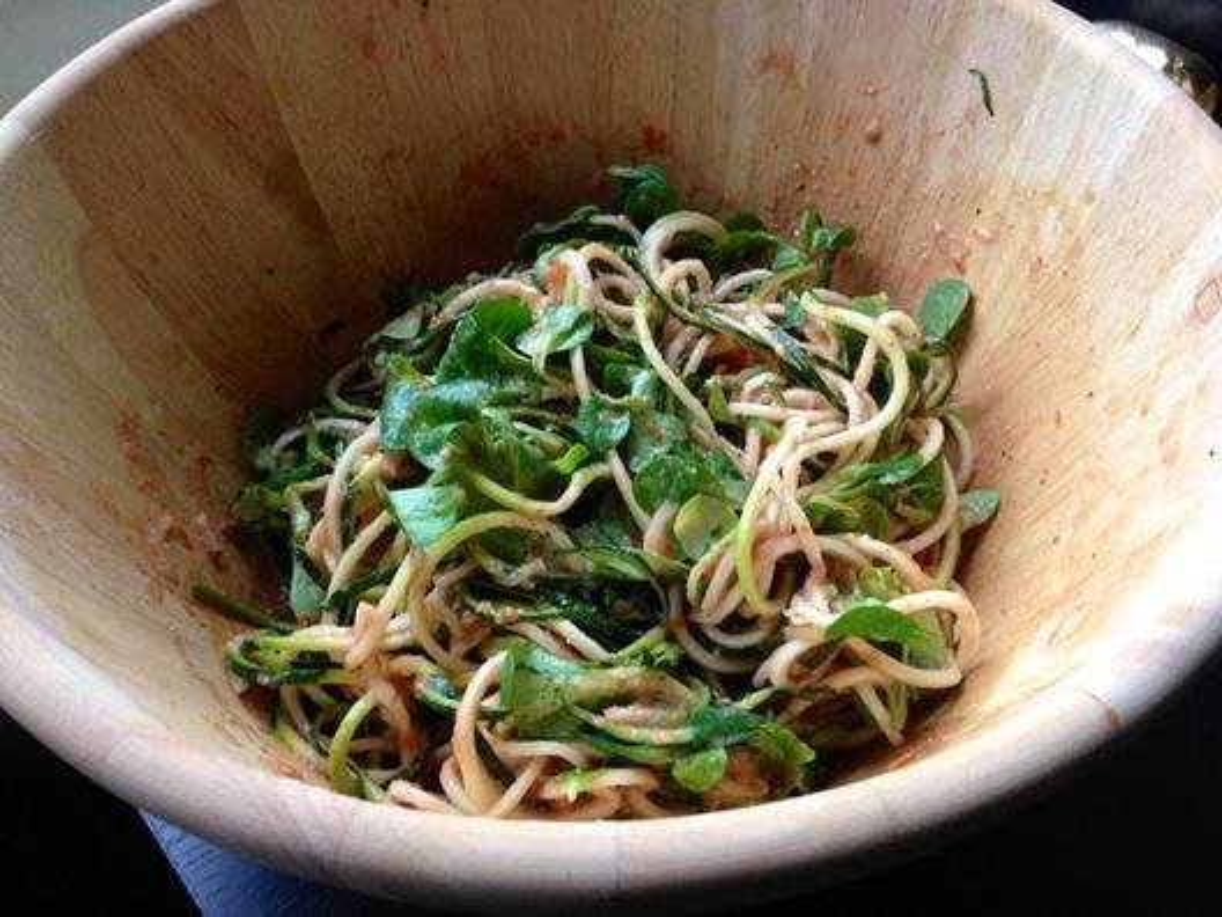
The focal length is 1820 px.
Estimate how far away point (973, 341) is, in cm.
46.8
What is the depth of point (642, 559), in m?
0.418
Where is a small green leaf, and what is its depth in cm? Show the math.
Pixel: (878, 626)
Edges: (834, 621), (929, 635)
Size in the image = √((929 − 834)² + (635 − 621)²) = 96 px
Physical size ≈ 2.1 cm
Depth = focal length × physical size / size in the image = 1820 × 2.1 / 96 = 39.8 cm
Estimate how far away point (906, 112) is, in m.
0.476
